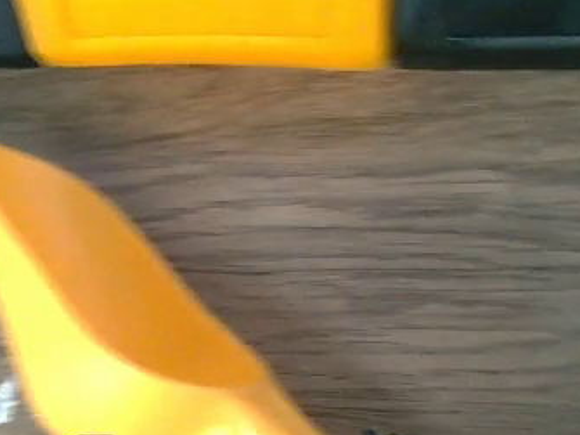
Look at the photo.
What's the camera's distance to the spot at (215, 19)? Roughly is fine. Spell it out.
twenty centimetres

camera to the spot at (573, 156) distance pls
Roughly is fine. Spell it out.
twenty centimetres

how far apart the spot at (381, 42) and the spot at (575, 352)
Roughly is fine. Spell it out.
ten centimetres

